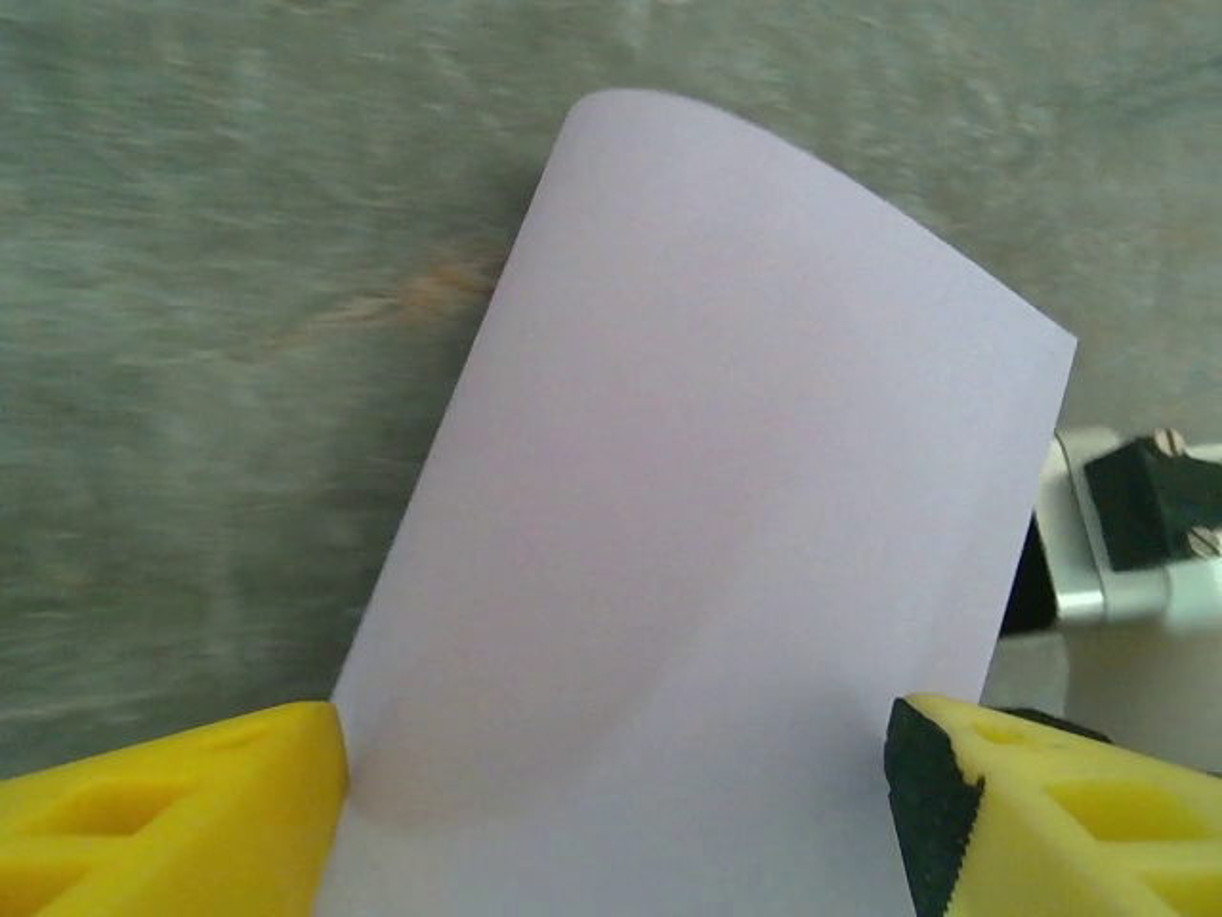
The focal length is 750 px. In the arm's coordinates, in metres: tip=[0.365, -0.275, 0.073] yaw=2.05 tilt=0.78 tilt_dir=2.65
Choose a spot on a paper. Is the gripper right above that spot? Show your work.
Paper: at (718, 514)
Going straight down, the gripper lands at: (590, 728)
Gap right in the picture ≈ 0.018 m
Gap up in the picture ≈ 0.027 m
Picture right, in the arm's axes = (cos(yaw), sin(yaw)) = (cos(2.05), sin(2.05)) = (-0.461, 0.887)
Picture up, in the arm's axes = (-sin(yaw), cos(yaw)) = (-0.887, -0.461)
Move = gap right × picture right + gap up × picture up = 0.018 × (-0.461, 0.887) + 0.027 × (-0.887, -0.461) = (-0.032, 0.004) m
New position = tip + move = (0.365, -0.275) + (-0.032, 0.004) = (0.333, -0.271) m
Distance to move = √((-0.032)² + 0.004²) = 0.032 m
Lined up (within 0.02 m)? 0.032 ≥ 0.02, so no
